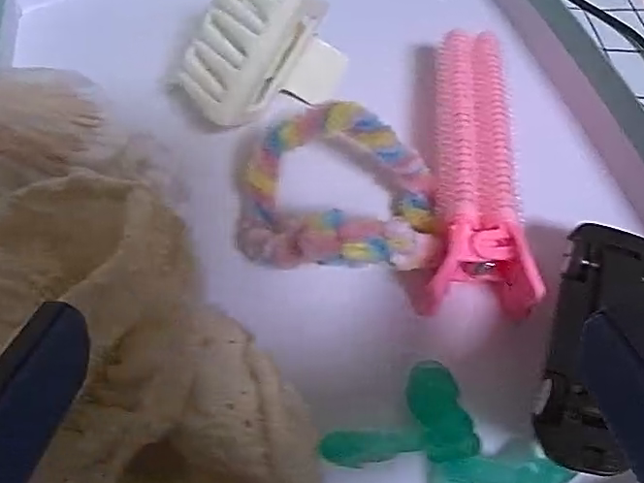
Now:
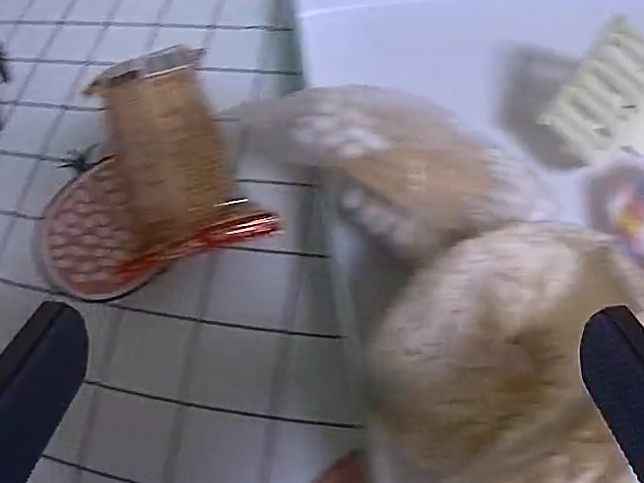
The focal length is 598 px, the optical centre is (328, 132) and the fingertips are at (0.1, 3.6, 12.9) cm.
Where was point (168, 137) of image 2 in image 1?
out of view
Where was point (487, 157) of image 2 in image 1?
[89, 120]
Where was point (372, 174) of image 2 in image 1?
out of view
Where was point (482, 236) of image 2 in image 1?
[11, 196]
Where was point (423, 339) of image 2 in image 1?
out of view
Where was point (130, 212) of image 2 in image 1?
out of view
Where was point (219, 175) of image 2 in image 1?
out of view
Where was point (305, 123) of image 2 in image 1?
out of view
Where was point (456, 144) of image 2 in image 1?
[56, 110]
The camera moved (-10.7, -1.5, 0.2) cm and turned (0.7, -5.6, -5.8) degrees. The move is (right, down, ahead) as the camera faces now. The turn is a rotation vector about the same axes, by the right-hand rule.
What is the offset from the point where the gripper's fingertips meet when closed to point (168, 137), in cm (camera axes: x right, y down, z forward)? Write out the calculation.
Same point in image 1: out of view, so can't triangulate
Depth by eye ≈ 20.7 cm
Right of the camera ≈ -5.7 cm
Down from the camera ≈ 0.2 cm
Offset = (right, down, depth) − fingertips = (-5.7, 0.2, 20.7) − (0.1, 3.6, 12.9) = (-5.8, -3.4, 7.8) cm
Between the fingers? no
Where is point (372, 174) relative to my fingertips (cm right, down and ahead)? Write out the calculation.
Same point in image 1: out of view, so can't triangulate
Depth by eye ≈ 16.5 cm
Right of the camera = (x − centre x) × depth / focal length = (372 − 328) × 16.5 / 598 = 1.2 cm
Down from the camera = (y − centre y) × depth / focal length = (174 − 132) × 16.5 / 598 = 1.2 cm
Offset = (right, down, depth) − fingertips = (1.2, 1.2, 16.5) − (0.1, 3.6, 12.9) = (1.1, -2.4, 3.6) cm
Between the fingers? no
